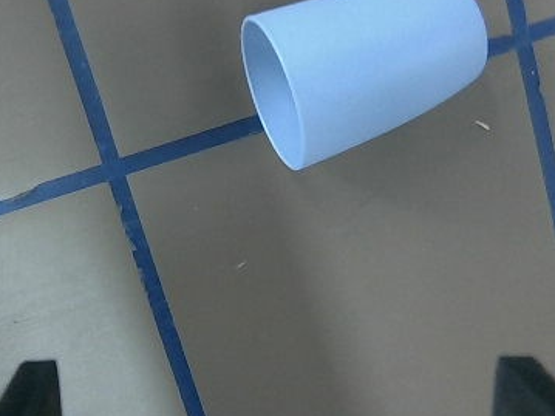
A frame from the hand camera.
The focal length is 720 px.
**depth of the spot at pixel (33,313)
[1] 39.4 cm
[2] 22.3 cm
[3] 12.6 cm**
[1]

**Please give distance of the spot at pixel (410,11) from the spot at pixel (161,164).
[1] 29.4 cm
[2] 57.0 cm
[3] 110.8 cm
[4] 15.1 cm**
[4]

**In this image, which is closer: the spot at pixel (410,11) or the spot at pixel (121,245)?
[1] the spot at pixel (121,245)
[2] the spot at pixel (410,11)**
[2]

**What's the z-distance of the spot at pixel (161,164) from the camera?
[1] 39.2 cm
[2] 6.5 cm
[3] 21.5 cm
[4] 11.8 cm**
[1]

